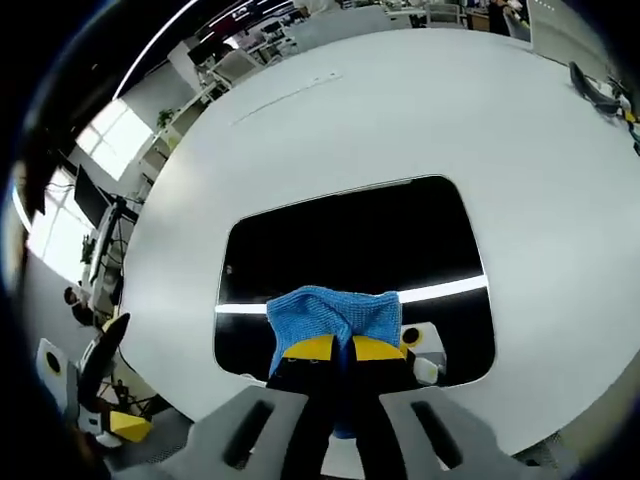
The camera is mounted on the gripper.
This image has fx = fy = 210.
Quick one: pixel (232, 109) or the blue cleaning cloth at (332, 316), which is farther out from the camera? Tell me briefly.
Pixel (232, 109), it's more distant.

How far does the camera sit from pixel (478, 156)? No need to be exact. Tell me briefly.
I'd say 6 in.

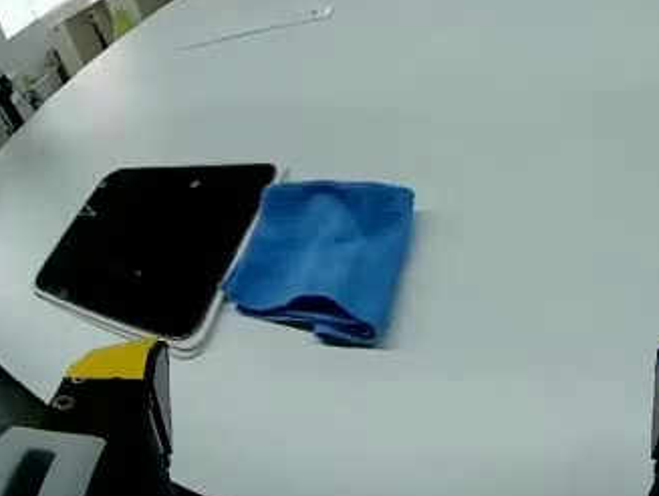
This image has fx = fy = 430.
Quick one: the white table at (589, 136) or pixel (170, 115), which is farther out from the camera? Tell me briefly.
Pixel (170, 115), it's more distant.

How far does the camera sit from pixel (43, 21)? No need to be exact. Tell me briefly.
I'd say 142 in.

